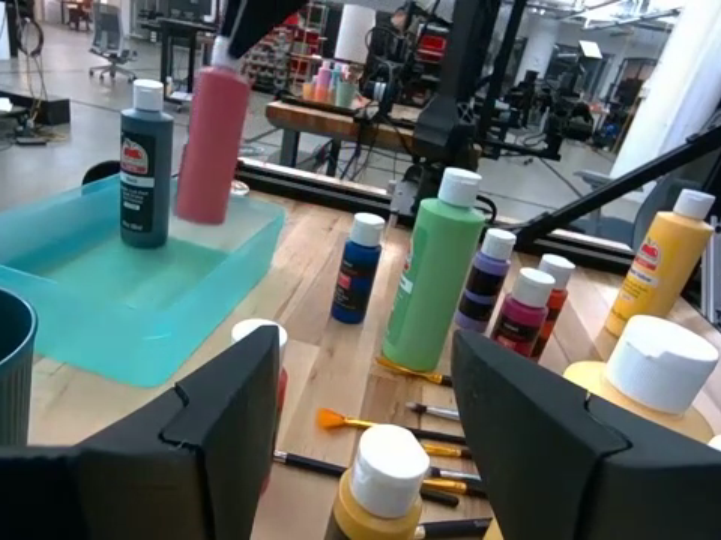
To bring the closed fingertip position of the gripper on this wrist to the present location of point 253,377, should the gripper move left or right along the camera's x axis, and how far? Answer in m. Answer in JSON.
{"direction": "left", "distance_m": 0.020}

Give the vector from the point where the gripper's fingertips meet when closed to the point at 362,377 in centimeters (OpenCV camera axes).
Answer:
(-0.1, 6.8, 29.1)

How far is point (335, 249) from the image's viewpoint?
0.62 m

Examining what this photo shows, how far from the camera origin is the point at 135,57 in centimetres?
412.1

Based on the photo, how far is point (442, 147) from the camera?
2.214 feet

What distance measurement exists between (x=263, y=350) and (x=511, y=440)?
0.150ft

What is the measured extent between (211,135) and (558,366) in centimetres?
38.8

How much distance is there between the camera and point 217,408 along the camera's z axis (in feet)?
0.22

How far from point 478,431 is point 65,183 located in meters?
3.07

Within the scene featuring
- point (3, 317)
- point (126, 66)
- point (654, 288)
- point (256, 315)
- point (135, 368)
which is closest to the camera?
point (3, 317)

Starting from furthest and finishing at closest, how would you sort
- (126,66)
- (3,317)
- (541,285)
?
(126,66) → (541,285) → (3,317)

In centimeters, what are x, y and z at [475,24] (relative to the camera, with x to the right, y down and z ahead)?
(14.3, -31.0, 62.5)

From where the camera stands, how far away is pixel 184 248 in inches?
20.93

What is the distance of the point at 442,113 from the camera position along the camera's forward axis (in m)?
0.67

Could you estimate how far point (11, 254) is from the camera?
1.285ft

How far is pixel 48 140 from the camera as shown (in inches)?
123.07

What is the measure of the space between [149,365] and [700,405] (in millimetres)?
480

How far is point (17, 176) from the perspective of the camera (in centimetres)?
255.0

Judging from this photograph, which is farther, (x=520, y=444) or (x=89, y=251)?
(x=89, y=251)

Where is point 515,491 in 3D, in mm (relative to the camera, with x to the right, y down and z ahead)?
(25, 36, 79)

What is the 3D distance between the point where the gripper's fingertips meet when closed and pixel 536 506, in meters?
0.05

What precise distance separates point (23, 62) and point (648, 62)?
192.03 inches

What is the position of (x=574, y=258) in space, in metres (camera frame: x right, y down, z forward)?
(0.331, -0.017, 0.782)

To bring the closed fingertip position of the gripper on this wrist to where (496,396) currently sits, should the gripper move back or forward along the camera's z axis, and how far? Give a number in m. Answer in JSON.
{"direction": "back", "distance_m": 0.025}

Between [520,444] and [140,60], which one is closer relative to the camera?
[520,444]

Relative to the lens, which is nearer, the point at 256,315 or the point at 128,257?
the point at 256,315

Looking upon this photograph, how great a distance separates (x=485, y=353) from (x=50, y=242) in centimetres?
46.9
